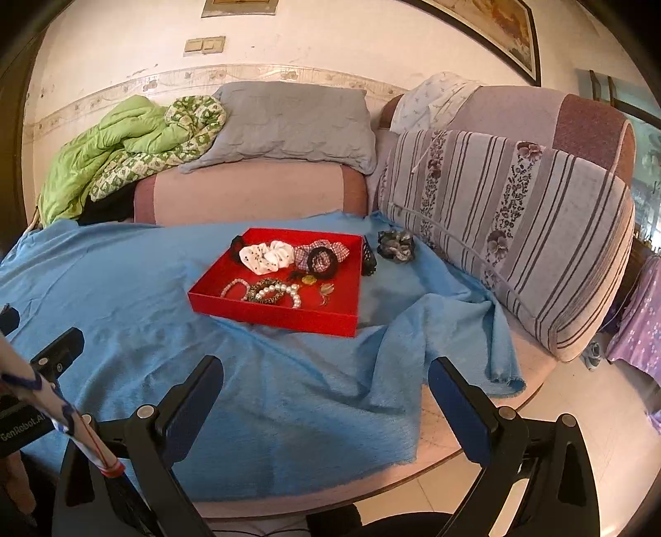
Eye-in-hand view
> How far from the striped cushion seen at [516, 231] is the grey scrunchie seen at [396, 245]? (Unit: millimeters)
approx. 259 mm
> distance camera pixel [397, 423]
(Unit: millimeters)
approx. 198 mm
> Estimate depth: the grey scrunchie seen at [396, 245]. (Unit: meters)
approx. 0.527 m
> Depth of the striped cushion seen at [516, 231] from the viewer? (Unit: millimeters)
approx. 358 mm
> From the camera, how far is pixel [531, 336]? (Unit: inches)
approx. 13.3 in
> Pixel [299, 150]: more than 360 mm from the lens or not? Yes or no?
yes
